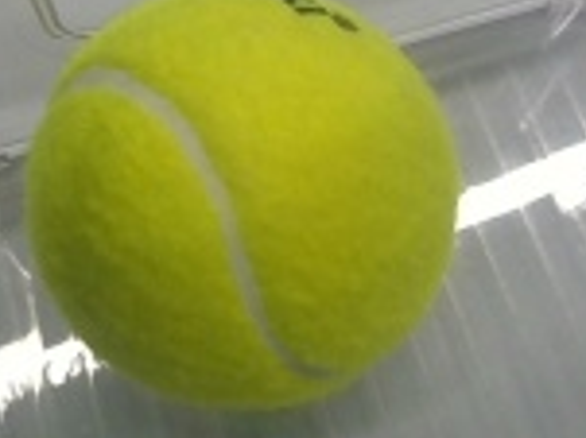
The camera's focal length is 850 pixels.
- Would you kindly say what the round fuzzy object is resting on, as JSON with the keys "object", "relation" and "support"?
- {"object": "tennis ball", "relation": "on", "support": "shiny grey surface with thin parallel lines"}
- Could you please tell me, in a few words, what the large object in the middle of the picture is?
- A yellow tennis ball
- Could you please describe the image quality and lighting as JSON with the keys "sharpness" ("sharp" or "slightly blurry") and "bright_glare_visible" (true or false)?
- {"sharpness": "slightly blurry", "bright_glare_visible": true}
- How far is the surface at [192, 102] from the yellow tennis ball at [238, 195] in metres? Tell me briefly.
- Straight line: 0.014 m.
